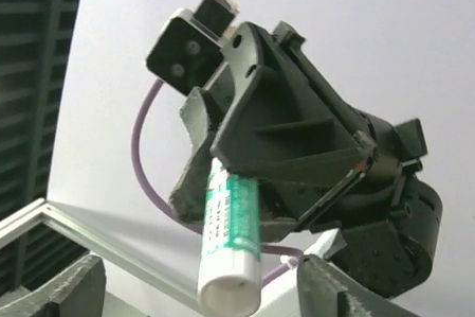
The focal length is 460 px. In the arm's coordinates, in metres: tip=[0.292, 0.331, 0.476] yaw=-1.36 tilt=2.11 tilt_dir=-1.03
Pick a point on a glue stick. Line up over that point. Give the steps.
Glue stick: at (230, 245)
Going straight down, the gripper lands at: (222, 308)
Offset right in the picture ≈ 0.016 m
Offset up in the picture ≈ -0.012 m (as if seen from straight overhead; perspective puts the point's pixel above the landing spot)
Picture right, in the arm's axes = (cos(yaw), sin(yaw)) = (cos(-1.36), sin(-1.36)) = (0.209, -0.978)
Picture up, in the arm's axes = (-sin(yaw), cos(yaw)) = (0.978, 0.209)
Move = offset right × picture right + offset up × picture up = 0.016 × (0.209, -0.978) + (-0.012) × (0.978, 0.209) = (-0.008, -0.018) m
Target = tip + move = (0.292, 0.331) + (-0.008, -0.018) = (0.284, 0.313) m
Length of the move = √((-0.008)² + (-0.018)²) = 0.01970 m
Lined up before the move (within 0.02 m)? 0.01970 < 0.02, so yes
